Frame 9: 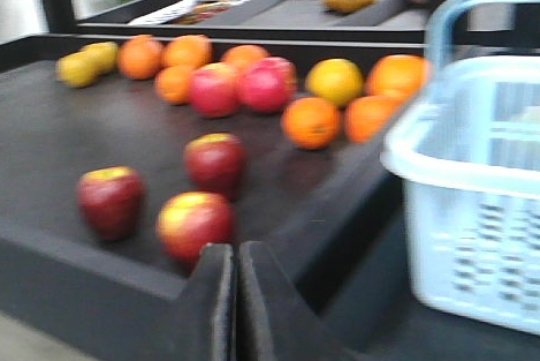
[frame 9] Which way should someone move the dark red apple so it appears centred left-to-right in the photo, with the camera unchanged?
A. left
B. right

B

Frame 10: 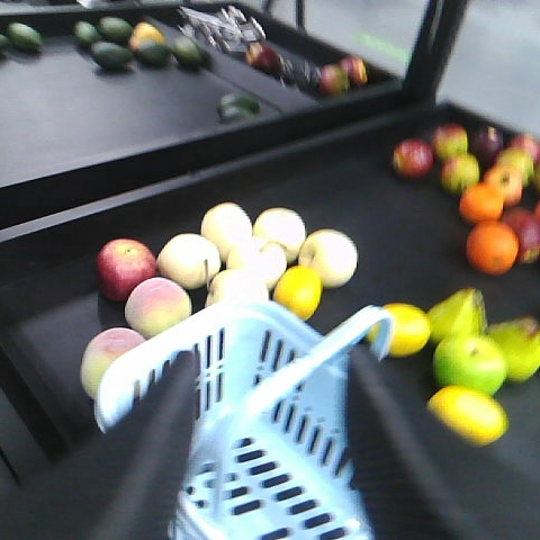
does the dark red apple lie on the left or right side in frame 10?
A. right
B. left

B

